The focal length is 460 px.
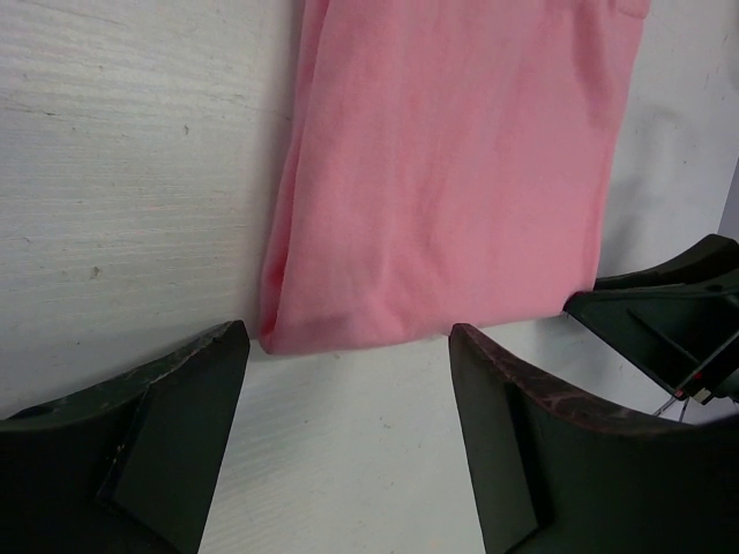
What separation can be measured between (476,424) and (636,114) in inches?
11.89

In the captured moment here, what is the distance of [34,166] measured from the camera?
0.107m

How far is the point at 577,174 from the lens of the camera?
262mm

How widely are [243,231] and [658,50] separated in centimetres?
33.0

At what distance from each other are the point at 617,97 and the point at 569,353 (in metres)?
0.182

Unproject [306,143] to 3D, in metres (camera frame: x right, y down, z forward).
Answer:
(-0.016, -0.042, 0.138)

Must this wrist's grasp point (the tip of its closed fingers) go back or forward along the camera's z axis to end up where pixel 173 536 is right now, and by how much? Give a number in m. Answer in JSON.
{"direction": "back", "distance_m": 0.052}

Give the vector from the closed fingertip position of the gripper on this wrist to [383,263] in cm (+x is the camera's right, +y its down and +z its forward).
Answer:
(1.4, -2.3, 2.1)

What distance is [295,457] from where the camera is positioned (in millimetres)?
186

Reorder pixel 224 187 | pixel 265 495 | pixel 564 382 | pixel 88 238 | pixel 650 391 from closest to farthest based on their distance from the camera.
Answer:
pixel 564 382 → pixel 88 238 → pixel 224 187 → pixel 265 495 → pixel 650 391

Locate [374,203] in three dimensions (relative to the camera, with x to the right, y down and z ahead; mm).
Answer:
(5, -27, 158)

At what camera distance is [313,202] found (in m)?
0.140

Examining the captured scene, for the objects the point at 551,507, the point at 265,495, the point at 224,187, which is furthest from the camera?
the point at 265,495

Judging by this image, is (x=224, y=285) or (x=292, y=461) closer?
(x=224, y=285)

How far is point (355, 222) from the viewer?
0.153 m

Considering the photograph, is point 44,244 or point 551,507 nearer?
point 551,507

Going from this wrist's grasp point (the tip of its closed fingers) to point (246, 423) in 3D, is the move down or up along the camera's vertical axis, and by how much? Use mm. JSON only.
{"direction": "down", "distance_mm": 35}

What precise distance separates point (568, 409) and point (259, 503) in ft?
0.473

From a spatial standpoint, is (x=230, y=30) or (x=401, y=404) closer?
(x=230, y=30)

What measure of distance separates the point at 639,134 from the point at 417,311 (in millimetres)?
256

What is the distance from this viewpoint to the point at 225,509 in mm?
170

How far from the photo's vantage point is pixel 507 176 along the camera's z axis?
21.7 centimetres

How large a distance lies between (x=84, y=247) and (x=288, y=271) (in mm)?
56

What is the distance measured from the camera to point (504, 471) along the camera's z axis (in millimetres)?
92

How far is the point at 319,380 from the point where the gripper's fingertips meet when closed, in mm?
43

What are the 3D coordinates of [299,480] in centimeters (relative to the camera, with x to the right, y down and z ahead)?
(-2.6, 8.4, 19.1)

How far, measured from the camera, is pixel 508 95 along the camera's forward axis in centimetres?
20.5
